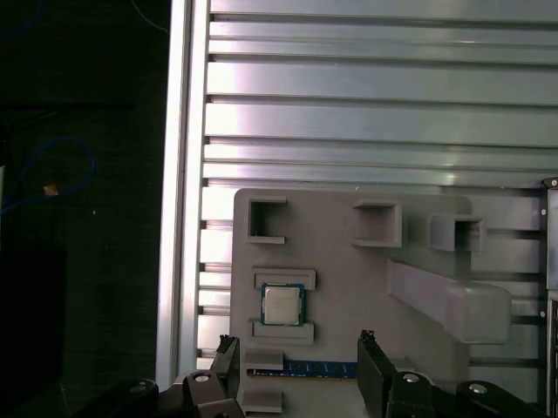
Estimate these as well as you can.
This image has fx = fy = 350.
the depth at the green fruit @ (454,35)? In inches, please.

Can't see any green fruit.

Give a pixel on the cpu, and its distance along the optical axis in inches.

(282,305), 11.7 inches

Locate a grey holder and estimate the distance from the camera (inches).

(340,286), 12.3 inches

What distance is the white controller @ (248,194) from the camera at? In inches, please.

Can't see any white controller.

